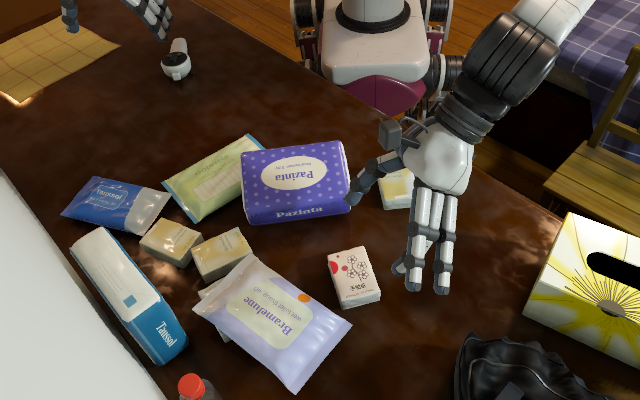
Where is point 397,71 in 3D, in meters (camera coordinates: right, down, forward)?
(0.183, -0.304, 1.180)

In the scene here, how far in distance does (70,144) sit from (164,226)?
31.0cm

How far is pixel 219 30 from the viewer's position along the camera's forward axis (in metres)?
1.108

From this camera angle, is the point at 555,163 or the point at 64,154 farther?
the point at 555,163

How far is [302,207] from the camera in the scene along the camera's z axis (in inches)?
27.68

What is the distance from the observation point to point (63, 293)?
0.355 meters

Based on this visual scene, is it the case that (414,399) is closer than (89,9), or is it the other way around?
(414,399)

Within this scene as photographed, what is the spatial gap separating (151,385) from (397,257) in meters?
0.349

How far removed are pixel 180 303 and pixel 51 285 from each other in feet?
1.182

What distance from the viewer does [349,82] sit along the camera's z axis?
3.966 feet

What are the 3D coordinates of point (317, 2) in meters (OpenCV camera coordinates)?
(-0.007, -0.588, 1.488)

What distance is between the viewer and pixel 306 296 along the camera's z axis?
609 mm

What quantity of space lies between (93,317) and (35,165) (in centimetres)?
52.7

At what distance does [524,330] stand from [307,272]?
0.933ft

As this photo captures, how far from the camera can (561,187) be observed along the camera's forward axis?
1262mm

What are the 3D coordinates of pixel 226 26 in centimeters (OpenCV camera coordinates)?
(-20.9, -38.8, 111.7)

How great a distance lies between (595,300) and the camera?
542 millimetres

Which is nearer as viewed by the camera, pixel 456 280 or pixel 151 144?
pixel 456 280

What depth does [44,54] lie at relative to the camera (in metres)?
1.094

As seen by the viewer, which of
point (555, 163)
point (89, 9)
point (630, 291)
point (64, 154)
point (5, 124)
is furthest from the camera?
point (555, 163)

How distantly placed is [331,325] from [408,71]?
0.768 meters

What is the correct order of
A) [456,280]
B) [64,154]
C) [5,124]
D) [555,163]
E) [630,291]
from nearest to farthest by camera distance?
1. [630,291]
2. [456,280]
3. [64,154]
4. [5,124]
5. [555,163]

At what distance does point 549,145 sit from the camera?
5.257 feet
